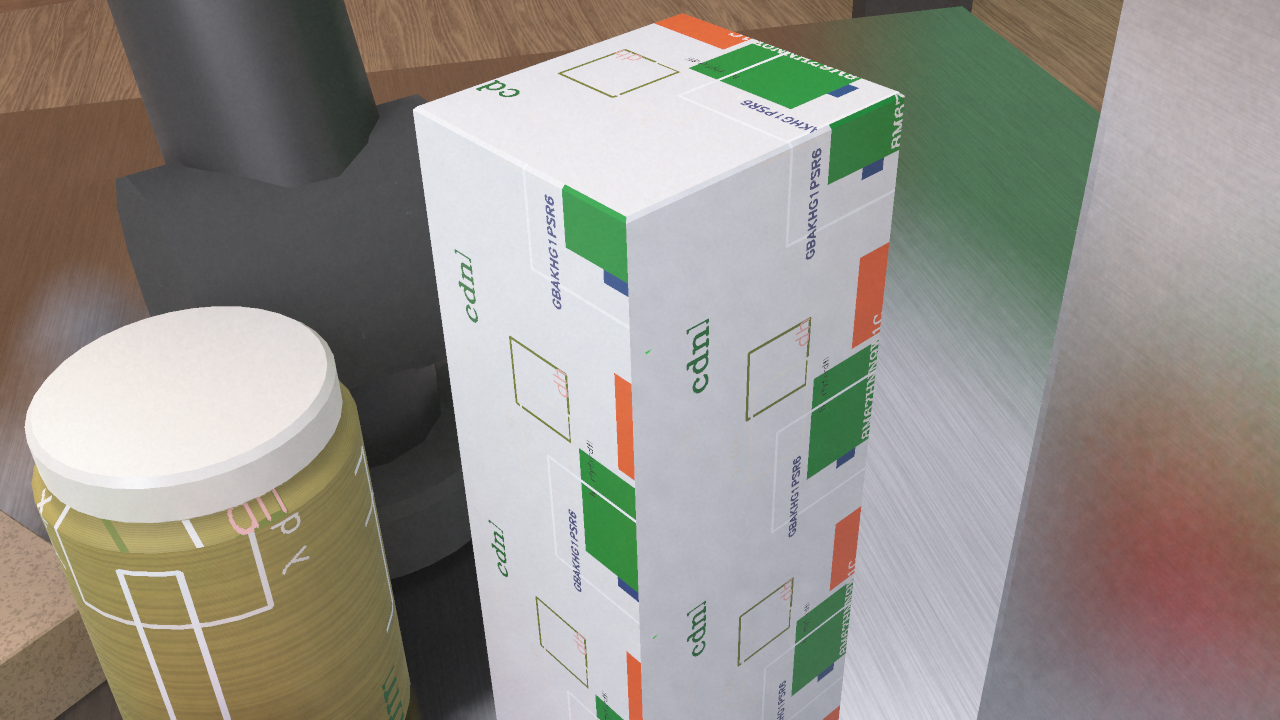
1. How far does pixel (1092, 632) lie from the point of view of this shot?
200 mm
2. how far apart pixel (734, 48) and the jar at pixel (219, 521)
170 mm
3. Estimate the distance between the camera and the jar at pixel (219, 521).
313 mm
